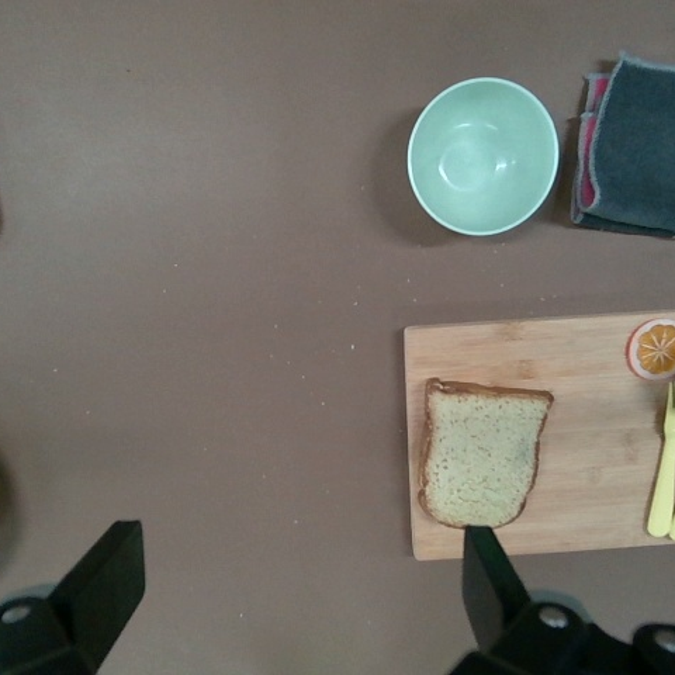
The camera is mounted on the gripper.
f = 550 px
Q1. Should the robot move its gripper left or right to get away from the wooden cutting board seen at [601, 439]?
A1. left

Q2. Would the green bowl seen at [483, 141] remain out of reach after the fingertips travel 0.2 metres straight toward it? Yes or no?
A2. Yes.

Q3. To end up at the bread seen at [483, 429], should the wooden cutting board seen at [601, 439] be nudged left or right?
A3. left

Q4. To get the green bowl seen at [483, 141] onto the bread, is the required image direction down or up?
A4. down

